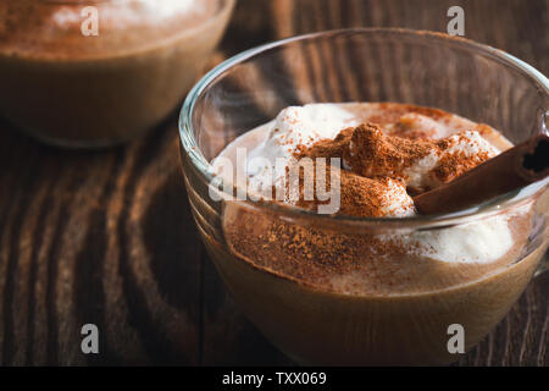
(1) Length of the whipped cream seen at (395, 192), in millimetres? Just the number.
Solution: 65
